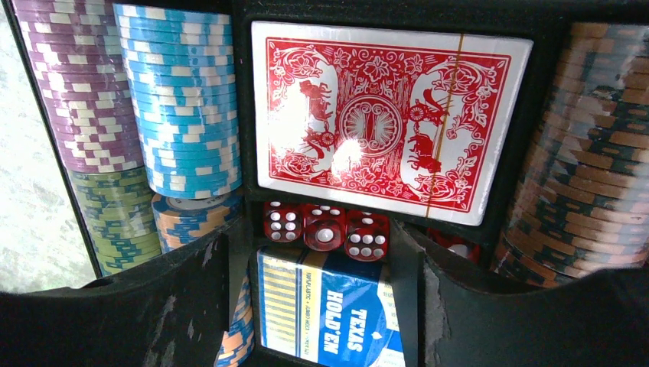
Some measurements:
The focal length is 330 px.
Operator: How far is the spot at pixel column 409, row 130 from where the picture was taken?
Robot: 115 millimetres
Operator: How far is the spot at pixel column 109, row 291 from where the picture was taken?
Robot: 64 millimetres
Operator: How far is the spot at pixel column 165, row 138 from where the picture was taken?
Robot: 118 millimetres
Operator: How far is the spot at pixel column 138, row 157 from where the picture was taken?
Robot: 144 millimetres
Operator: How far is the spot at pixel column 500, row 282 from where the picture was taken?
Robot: 73 millimetres
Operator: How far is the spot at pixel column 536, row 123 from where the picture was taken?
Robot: 101 millimetres
